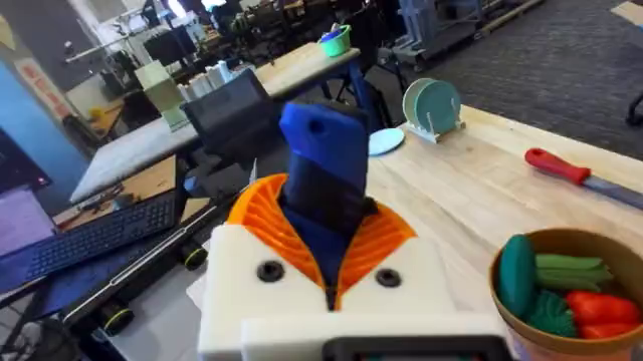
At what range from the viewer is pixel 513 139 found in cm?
73.2

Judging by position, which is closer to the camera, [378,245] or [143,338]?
[378,245]

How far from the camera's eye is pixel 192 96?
92.65 inches

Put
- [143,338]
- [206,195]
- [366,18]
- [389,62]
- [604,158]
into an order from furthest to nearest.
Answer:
[389,62], [366,18], [206,195], [604,158], [143,338]

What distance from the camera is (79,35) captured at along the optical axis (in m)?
4.912

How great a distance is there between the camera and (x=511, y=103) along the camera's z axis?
102.34 inches

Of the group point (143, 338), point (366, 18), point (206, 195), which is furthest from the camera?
point (366, 18)

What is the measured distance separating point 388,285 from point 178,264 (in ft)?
0.688

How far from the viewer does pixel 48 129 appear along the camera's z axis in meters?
2.649

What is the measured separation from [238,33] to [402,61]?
2228mm

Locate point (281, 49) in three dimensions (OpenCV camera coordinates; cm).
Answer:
(-57.3, -164.0, 478.6)

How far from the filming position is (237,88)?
2141 mm

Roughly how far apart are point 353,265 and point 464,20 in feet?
15.398

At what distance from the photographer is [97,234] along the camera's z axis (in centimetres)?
103.4

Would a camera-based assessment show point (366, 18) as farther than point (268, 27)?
No

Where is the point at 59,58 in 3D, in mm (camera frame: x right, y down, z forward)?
(-3478, -1529, 4797)

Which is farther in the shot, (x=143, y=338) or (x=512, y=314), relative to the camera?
(x=512, y=314)

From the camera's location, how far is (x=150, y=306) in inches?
10.31

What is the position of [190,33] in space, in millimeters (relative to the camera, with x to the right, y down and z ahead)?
(-1809, -1898, 4907)

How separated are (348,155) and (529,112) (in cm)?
266.2

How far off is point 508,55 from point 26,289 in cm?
362.7

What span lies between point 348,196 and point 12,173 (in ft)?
6.396

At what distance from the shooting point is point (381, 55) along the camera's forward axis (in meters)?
3.958
